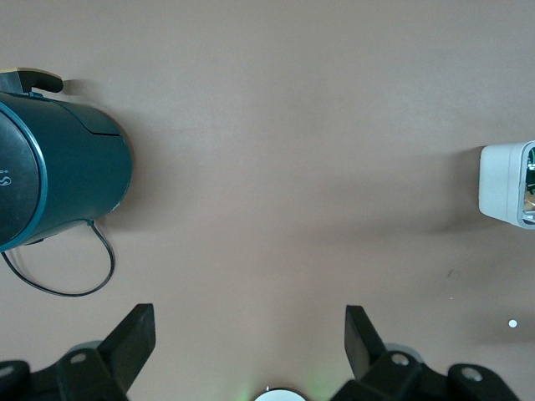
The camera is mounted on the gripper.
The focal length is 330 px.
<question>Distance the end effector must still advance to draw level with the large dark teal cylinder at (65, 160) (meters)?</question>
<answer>Still 0.282 m.</answer>
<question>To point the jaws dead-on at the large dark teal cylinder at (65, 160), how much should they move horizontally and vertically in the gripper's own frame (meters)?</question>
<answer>Go 0.268 m left and 0.097 m up.</answer>
